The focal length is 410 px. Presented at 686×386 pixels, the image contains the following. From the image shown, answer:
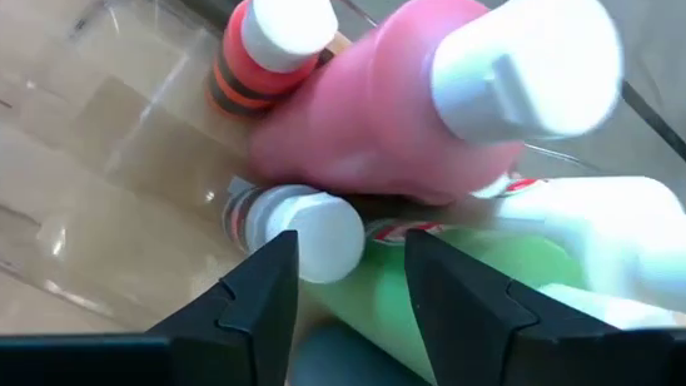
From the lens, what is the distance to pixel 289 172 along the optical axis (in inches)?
6.21

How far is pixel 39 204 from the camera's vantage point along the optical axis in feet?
0.582

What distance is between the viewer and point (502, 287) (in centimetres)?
7.5

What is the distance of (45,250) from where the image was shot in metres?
0.179

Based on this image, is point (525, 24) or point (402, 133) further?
point (402, 133)

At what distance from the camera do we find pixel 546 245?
0.397 ft

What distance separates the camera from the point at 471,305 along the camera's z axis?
0.076 metres

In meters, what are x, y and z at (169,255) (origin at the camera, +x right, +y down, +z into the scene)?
(-0.087, 0.031, 0.200)

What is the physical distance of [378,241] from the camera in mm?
143

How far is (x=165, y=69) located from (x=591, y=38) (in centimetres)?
18.6

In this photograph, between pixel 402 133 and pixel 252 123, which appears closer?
pixel 402 133

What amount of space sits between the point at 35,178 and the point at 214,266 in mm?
92

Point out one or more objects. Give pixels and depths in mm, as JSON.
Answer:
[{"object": "small white cap", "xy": [312, 234], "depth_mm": 123}, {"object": "green bottle", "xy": [387, 297], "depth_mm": 128}, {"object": "big pink bottle", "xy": [387, 109], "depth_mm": 90}, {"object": "small orange-banded bottle", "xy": [268, 40], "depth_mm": 121}]

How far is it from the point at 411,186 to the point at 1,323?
19.1 cm

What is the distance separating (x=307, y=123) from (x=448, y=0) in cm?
5.4

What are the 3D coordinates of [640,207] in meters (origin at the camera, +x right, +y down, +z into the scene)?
(0.081, 0.004, 0.115)

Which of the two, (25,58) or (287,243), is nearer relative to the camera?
(287,243)

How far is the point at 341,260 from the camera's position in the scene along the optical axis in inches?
5.00
